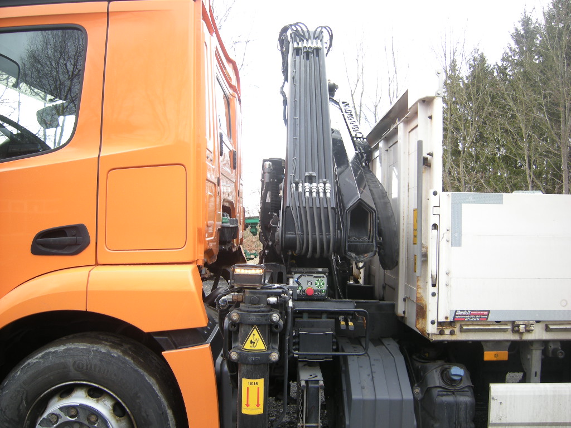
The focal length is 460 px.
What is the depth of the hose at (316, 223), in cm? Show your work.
Edge pixels: (316, 197), (317, 258)
Actual span ≈ 35.2 cm
Apparent span = √((317 − 316)² + (258 − 197)²) = 61 px
Depth = focal length × actual span ÷ apparent span = 460 × 35.2 ÷ 61 = 265.4 cm
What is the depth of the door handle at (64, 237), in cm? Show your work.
Edge pixels: (30, 247), (90, 239)
Actual span ≈ 30.3 cm
Apparent span = √((90 − 30)² + (247 − 239)²) = 61 px
Depth = focal length × actual span ÷ apparent span = 460 × 30.3 ÷ 61 = 228.5 cm
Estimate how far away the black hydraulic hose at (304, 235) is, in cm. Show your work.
Edge pixels: (300, 188), (304, 250)
Actual span ≈ 35.7 cm
Apparent span = √((304 − 300)² + (250 − 188)²) = 62 px
Depth = focal length × actual span ÷ apparent span = 460 × 35.7 ÷ 62 = 264.9 cm
